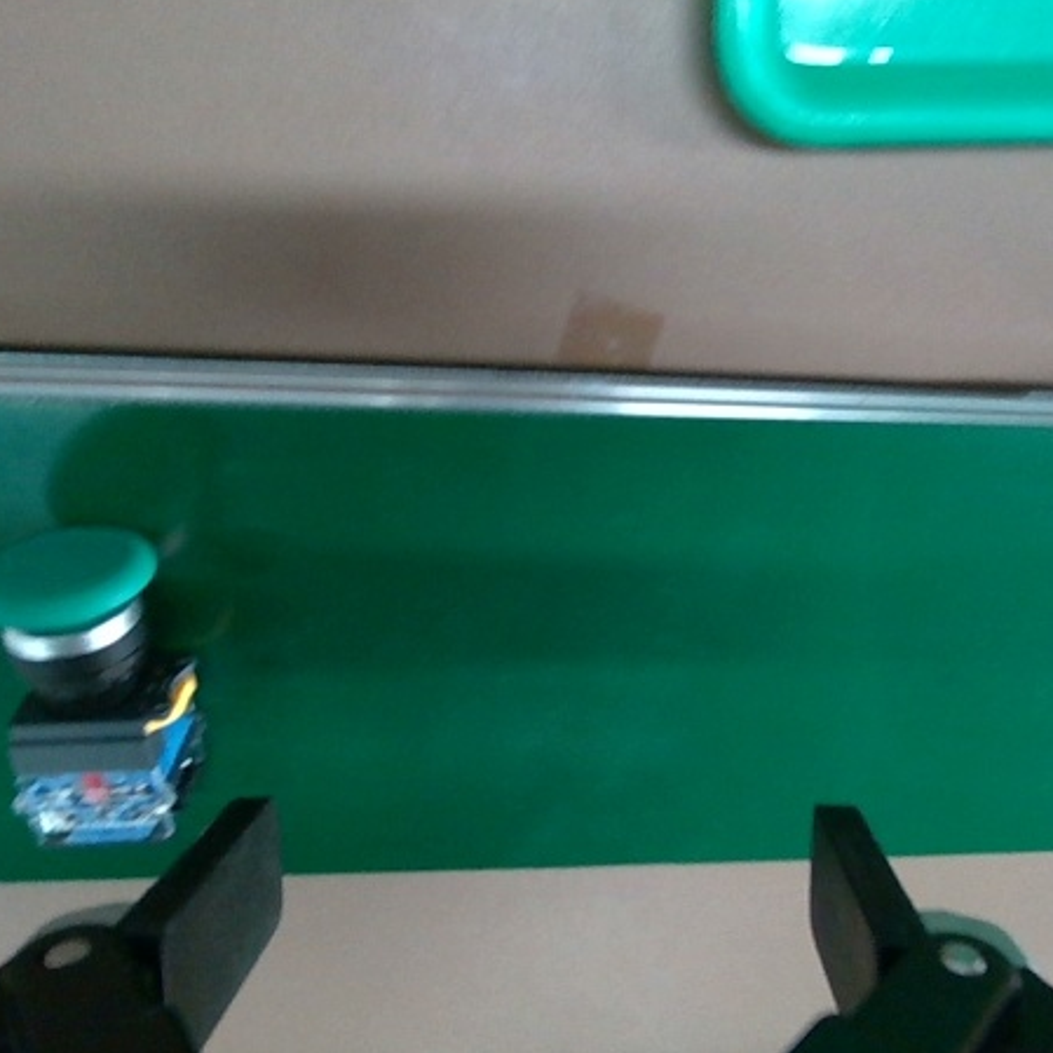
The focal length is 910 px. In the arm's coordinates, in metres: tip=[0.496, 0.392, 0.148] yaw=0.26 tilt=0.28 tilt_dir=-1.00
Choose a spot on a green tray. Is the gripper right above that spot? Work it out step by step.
Green tray: at (1030, 73)
Going straight down, the gripper lands at: (540, 598)
Gap right in the picture ≈ 0.150 m
Gap up in the picture ≈ 0.132 m
Picture right, in the arm's axes = (cos(yaw), sin(yaw)) = (cos(0.26), sin(0.26)) = (0.966, 0.257)
Picture up, in the arm's axes = (-sin(yaw), cos(yaw)) = (-0.257, 0.966)
Move = gap right × picture right + gap up × picture up = 0.150 × (0.966, 0.257) + 0.132 × (-0.257, 0.966) = (0.111, 0.166) m
New position = tip + move = (0.496, 0.392) + (0.111, 0.166) = (0.607, 0.558) m
Distance to move = √(0.111² + 0.166²) = 0.200 m
Lined up (within 0.02 m)? 0.200 ≥ 0.02, so no
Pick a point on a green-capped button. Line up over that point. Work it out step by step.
Green-capped button: at (80, 683)
Going straight down, the gripper lands at: (540, 598)
Gap right in the picture ≈ -0.112 m
Gap up in the picture ≈ -0.004 m
Picture right, in the arm's axes = (cos(yaw), sin(yaw)) = (cos(0.26), sin(0.26)) = (0.966, 0.257)
Picture up, in the arm's axes = (-sin(yaw), cos(yaw)) = (-0.257, 0.966)
Move = gap right × picture right + gap up × picture up = -0.112 × (0.966, 0.257) + (-0.004) × (-0.257, 0.966) = (-0.107, -0.033) m
New position = tip + move = (0.496, 0.392) + (-0.107, -0.033) = (0.389, 0.359) m
Distance to move = √((-0.107)² + (-0.033)²) = 0.112 m
Lined up already (within 0.02 m)? 0.112 ≥ 0.02, so no
